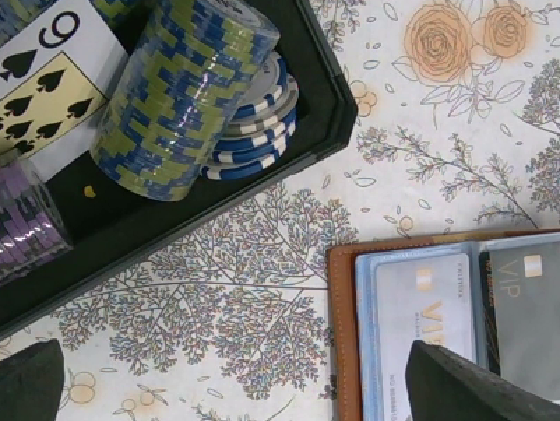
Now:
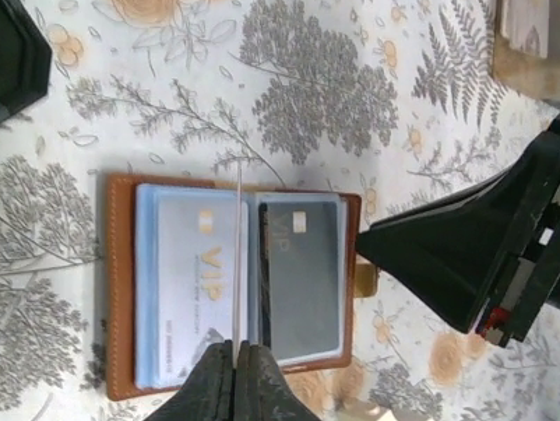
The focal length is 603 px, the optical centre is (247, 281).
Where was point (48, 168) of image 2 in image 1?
[329, 202]
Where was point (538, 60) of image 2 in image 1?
out of view
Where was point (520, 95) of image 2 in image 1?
out of view
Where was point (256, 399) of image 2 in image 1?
on the gripper
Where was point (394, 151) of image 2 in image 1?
out of view
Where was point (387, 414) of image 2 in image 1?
out of view
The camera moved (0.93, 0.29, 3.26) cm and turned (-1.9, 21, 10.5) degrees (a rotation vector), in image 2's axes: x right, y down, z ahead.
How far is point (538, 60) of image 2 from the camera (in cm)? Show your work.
Same point in image 1: out of view, so can't triangulate
Depth by eye ≈ 47.7 cm
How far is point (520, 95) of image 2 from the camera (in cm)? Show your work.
Same point in image 1: out of view, so can't triangulate
Depth by eye ≈ 48.9 cm
